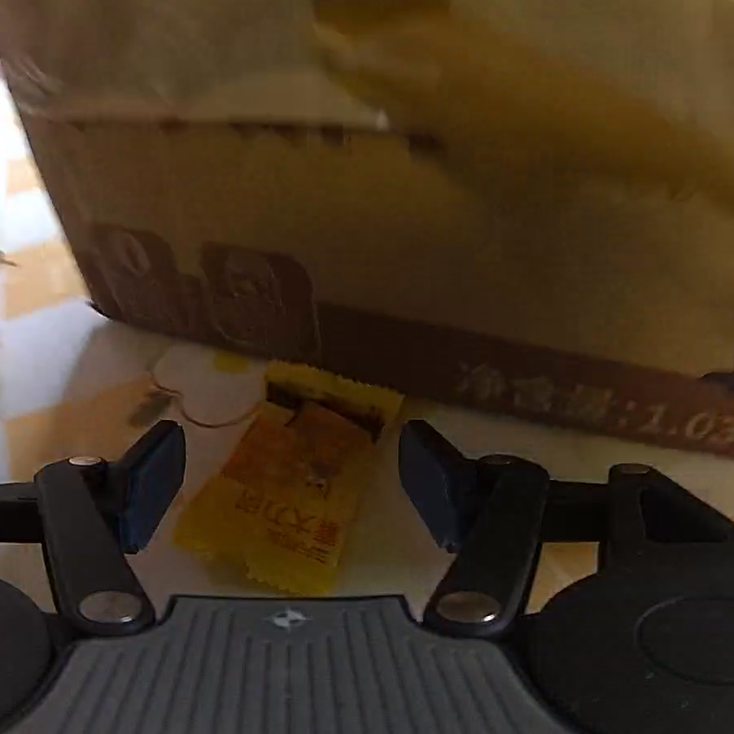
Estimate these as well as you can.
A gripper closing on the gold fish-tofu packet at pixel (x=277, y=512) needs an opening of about four centimetres.
